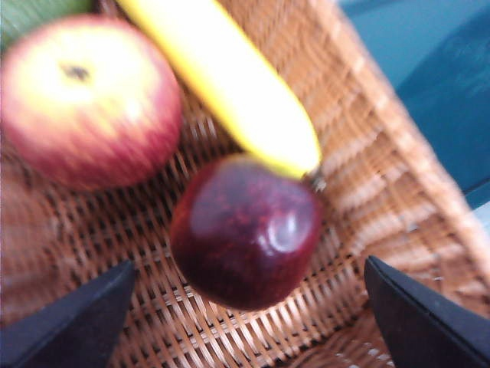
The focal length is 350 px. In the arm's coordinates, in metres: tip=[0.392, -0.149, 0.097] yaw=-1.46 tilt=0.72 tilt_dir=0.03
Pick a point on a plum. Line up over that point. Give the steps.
Plum: at (245, 231)
Going straight down, the gripper lands at: (253, 268)
Error right in the picture ≈ -0.004 m
Error up in the picture ≈ 0.012 m
Picture right, in the arm's axes = (cos(yaw), sin(yaw)) = (cos(-1.46), sin(-1.46)) = (0.111, -0.994)
Picture up, in the arm's axes = (-sin(yaw), cos(yaw)) = (0.994, 0.111)
Move = error right × picture right + error up × picture up = -0.004 × (0.111, -0.994) + 0.012 × (0.994, 0.111) = (0.011, 0.005) m
Goal = tip + move = (0.392, -0.149) + (0.011, 0.005) = (0.403, -0.144) m
Length of the move = √(0.011² + 0.005²) = 0.012 m
Lined up before the move (within 0.02 m)? 0.012 < 0.02, so yes
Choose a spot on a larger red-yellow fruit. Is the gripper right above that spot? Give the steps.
Larger red-yellow fruit: at (88, 99)
Going straight down, the gripper lands at: (253, 268)
Error right in the picture ≈ -0.060 m
Error up in the picture ≈ 0.057 m
Picture right, in the arm's axes = (cos(yaw), sin(yaw)) = (cos(-1.46), sin(-1.46)) = (0.111, -0.994)
Picture up, in the arm's axes = (-sin(yaw), cos(yaw)) = (0.994, 0.111)
Move = error right × picture right + error up × picture up = -0.060 × (0.111, -0.994) + 0.057 × (0.994, 0.111) = (0.050, 0.066) m
Goal = tip + move = (0.392, -0.149) + (0.050, 0.066) = (0.442, -0.083) m
Length of the move = √(0.050² + 0.066²) = 0.083 m
Lined up (within 0.02 m)? 0.083 ≥ 0.02, so no
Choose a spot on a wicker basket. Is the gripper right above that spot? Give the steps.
Wicker basket: at (382, 154)
Going straight down, the gripper lands at: (253, 268)
Error right in the picture ≈ 0.058 m
Error up in the picture ≈ 0.051 m
Picture right, in the arm's axes = (cos(yaw), sin(yaw)) = (cos(-1.46), sin(-1.46)) = (0.111, -0.994)
Picture up, in the arm's axes = (-sin(yaw), cos(yaw)) = (0.994, 0.111)
Move = error right × picture right + error up × picture up = 0.058 × (0.111, -0.994) + 0.051 × (0.994, 0.111) = (0.057, -0.052) m
Goal = tip + move = (0.392, -0.149) + (0.057, -0.052) = (0.449, -0.201) m
Length of the move = √(0.057² + (-0.052)²) = 0.077 m
Lined up (within 0.02 m)? 0.077 ≥ 0.02, so no
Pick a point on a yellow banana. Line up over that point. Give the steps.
Yellow banana: at (229, 85)
Going straight down, the gripper lands at: (253, 268)
Error right in the picture ≈ -0.010 m
Error up in the picture ≈ 0.084 m
Picture right, in the arm's axes = (cos(yaw), sin(yaw)) = (cos(-1.46), sin(-1.46)) = (0.111, -0.994)
Picture up, in the arm's axes = (-sin(yaw), cos(yaw)) = (0.994, 0.111)
Move = error right × picture right + error up × picture up = -0.010 × (0.111, -0.994) + 0.084 × (0.994, 0.111) = (0.082, 0.019) m
Goal = tip + move = (0.392, -0.149) + (0.082, 0.019) = (0.474, -0.130) m
Length of the move = √(0.082² + 0.019²) = 0.084 m
Lined up before the move (within 0.02 m)? 0.084 ≥ 0.02, so no
